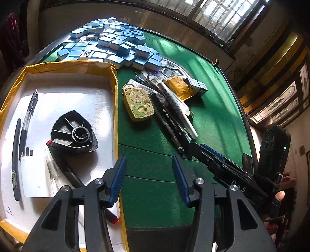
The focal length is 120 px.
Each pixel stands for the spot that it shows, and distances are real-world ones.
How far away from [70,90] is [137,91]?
0.136m

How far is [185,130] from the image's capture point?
259 mm

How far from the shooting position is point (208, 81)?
1.477ft

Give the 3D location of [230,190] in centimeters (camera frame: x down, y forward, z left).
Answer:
(4.5, 6.2, -5.8)

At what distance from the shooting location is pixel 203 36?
3.138ft

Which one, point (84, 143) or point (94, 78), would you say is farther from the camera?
point (94, 78)

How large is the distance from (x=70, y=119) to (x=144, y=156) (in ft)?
0.433

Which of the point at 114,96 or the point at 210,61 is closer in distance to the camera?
the point at 114,96

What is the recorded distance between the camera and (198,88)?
313 mm

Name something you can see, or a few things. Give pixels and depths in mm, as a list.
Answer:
- yellow-walled box (67,66): 180 mm
- black tape dispenser (73,133): 129 mm
- table (219,116): 348 mm

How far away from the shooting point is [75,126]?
0.476 feet

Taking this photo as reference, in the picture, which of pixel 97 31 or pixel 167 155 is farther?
pixel 97 31

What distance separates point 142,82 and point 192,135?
0.566 ft

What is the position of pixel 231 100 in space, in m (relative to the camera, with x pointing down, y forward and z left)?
(-0.129, 0.468, -0.400)

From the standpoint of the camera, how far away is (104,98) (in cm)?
21.1

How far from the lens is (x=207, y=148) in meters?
0.201

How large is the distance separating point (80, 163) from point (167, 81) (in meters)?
0.263

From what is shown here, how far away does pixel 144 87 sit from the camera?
0.259 meters
